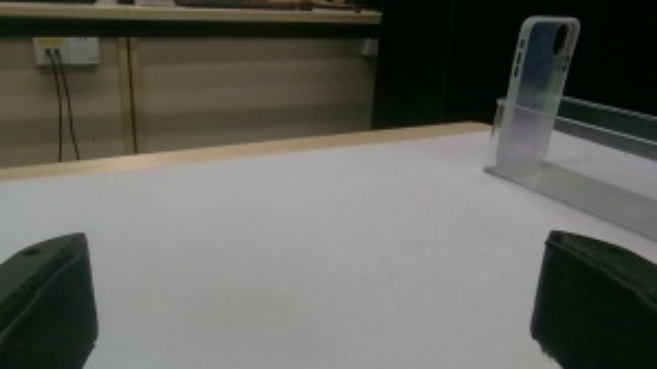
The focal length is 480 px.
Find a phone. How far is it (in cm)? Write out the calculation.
Location: (546, 45)
Endpoints: (514, 165), (552, 19)
Apparent span = √((552 − 514)² + (165 − 19)²) = 151 px
Physical span ≈ 14.1 cm
Distance from the camera = focal length × physical span / apparent span = 480 × 14.1 / 151 = 44.8 cm
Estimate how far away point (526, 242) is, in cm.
36.0
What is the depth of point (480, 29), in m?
1.332
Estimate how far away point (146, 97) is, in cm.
152.8
